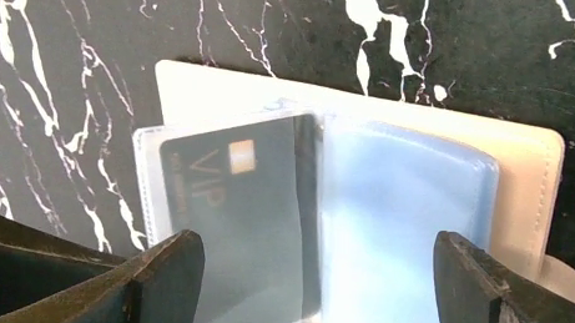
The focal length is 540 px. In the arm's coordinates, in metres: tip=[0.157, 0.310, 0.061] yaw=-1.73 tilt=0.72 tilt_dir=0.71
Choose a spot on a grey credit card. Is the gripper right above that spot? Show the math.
Grey credit card: at (241, 168)
Where the gripper would land: (379, 195)
Offset right in the picture ≈ -0.039 m
Offset up in the picture ≈ 0.009 m
Picture right, in the arm's axes = (cos(yaw), sin(yaw)) = (cos(-1.73), sin(-1.73)) = (-0.159, -0.987)
Picture up, in the arm's axes = (-sin(yaw), cos(yaw)) = (0.987, -0.159)
Move = offset right × picture right + offset up × picture up = -0.039 × (-0.159, -0.987) + 0.009 × (0.987, -0.159) = (0.015, 0.037) m
Goal = tip + move = (0.157, 0.310) + (0.015, 0.037) = (0.172, 0.347) m
Distance to move = √(0.015² + 0.037²) = 0.040 m
Lined up (within 0.02 m)? 0.040 ≥ 0.02, so no
